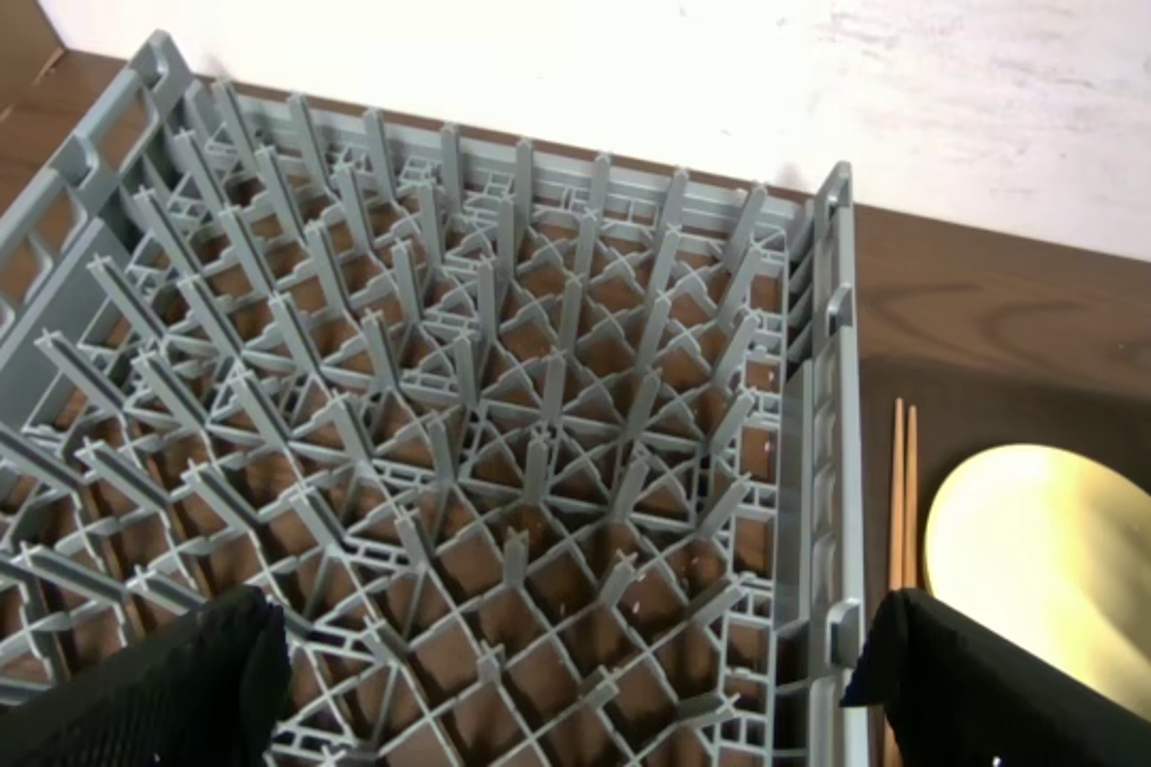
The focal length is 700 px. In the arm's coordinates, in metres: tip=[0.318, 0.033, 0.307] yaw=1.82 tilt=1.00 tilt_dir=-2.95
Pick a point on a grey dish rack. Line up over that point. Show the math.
Grey dish rack: at (408, 373)
Going straight down, the gripper lands at: (509, 752)
Offset right in the picture ≈ -0.077 m
Offset up in the picture ≈ 0.219 m
Picture right, in the arm's axes = (cos(yaw), sin(yaw)) = (cos(1.82), sin(1.82)) = (-0.247, 0.969)
Picture up, in the arm's axes = (-sin(yaw), cos(yaw)) = (-0.969, -0.247)
Move = offset right × picture right + offset up × picture up = -0.077 × (-0.247, 0.969) + 0.219 × (-0.969, -0.247) = (-0.193, -0.129) m
Goal = tip + move = (0.318, 0.033) + (-0.193, -0.129) = (0.125, -0.096) m
Length of the move = √((-0.193)² + (-0.129)²) = 0.232 m
Lined up before the move (within 0.02 m)? 0.232 ≥ 0.02, so no
